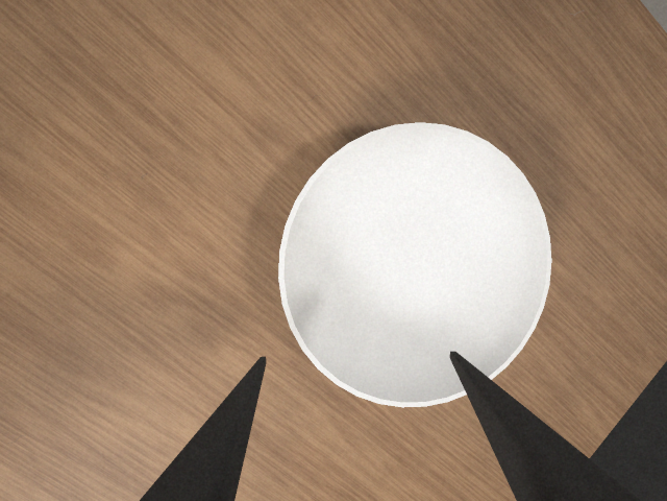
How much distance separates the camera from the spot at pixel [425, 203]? 26.0 cm
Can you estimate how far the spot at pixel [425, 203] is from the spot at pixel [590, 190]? 13.2 cm
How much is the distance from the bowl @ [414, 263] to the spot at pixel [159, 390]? 18.9 cm
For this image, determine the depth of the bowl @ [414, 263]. 26.3 cm
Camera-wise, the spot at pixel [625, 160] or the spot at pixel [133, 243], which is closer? The spot at pixel [133, 243]
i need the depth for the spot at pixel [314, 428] 26.6 cm
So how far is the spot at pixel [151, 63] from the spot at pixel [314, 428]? 26.0 cm
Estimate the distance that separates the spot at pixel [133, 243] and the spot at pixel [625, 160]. 35.5 cm
